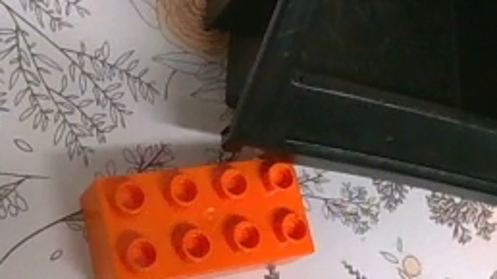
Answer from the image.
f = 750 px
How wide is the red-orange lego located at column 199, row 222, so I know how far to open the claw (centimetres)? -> About 3.1 cm.
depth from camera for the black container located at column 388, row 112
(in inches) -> Roughly 8.9 in.
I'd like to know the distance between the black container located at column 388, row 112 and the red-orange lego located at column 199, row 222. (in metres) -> 0.066 m
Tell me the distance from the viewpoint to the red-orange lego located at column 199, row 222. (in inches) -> Roughly 8.5 in from the viewpoint.
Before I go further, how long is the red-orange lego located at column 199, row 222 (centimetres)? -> It's 6.6 cm long.
